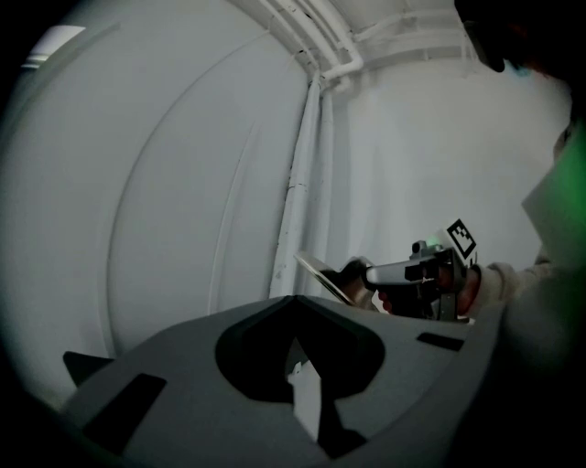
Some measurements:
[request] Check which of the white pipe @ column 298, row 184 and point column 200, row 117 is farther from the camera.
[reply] The white pipe @ column 298, row 184.
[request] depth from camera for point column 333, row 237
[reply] 88.1 cm.
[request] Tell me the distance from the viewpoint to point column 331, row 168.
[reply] 76.6 cm.
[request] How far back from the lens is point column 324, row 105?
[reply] 89.0 cm.
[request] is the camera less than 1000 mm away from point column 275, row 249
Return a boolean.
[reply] True
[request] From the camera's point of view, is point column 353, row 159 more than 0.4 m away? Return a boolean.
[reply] True
